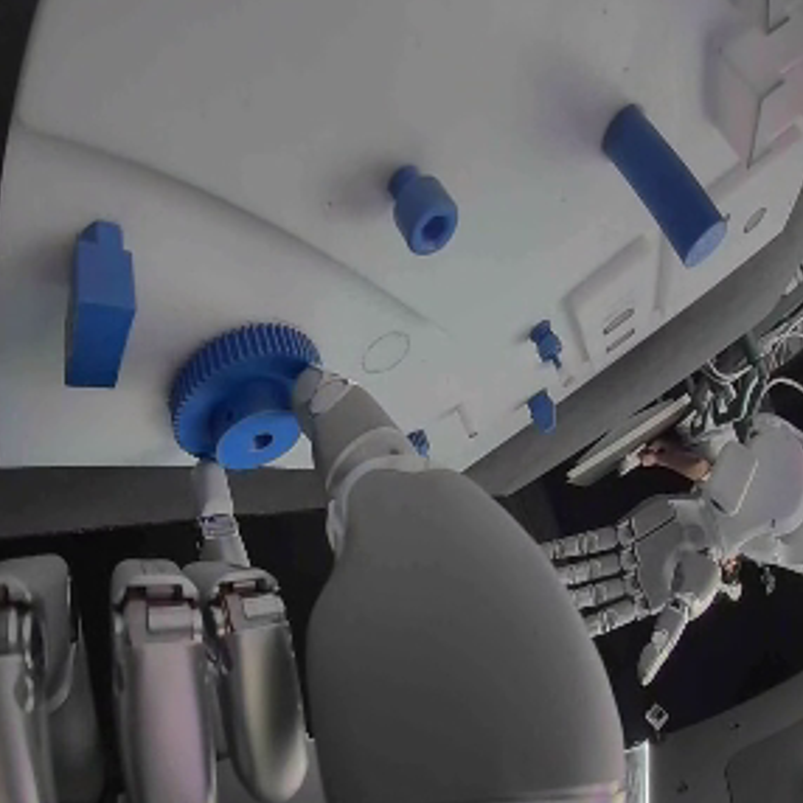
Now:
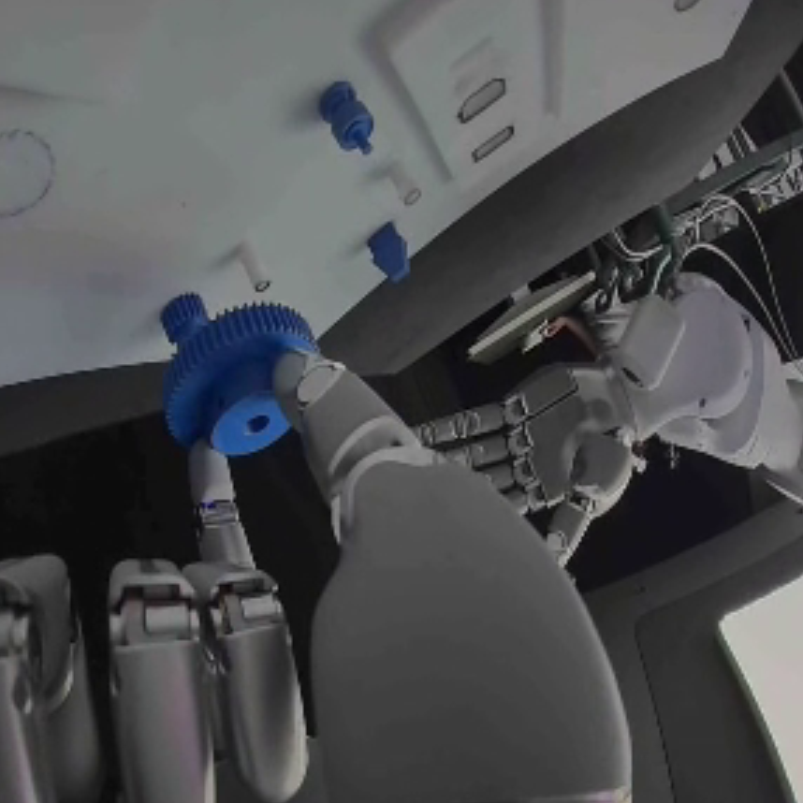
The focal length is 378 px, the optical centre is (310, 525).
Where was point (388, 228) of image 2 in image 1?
[543, 394]
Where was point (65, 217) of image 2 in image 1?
[390, 377]
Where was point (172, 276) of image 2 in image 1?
[417, 418]
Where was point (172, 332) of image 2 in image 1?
hidden
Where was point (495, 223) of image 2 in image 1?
[611, 378]
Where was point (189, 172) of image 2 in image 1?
[456, 363]
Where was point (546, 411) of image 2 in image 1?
[651, 534]
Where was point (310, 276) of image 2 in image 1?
[486, 423]
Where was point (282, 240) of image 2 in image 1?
[481, 401]
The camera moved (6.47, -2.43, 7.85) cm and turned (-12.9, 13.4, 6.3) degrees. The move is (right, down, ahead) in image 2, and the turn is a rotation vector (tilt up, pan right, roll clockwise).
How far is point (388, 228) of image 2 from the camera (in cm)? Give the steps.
In image 1: (543, 394)
Lens distortion: too large to triangulate
Depth by eye ≈ 19.2 cm
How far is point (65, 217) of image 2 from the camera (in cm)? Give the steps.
In image 1: (390, 377)
Lens distortion: too large to triangulate
Depth by eye ≈ 8.7 cm
